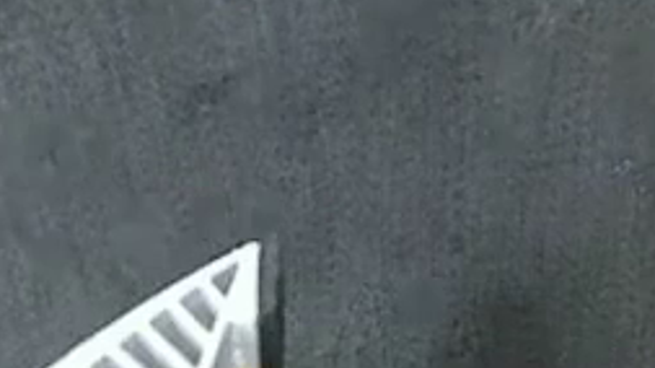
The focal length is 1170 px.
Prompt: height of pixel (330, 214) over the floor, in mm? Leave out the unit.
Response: 0

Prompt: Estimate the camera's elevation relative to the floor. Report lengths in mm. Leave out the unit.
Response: 178

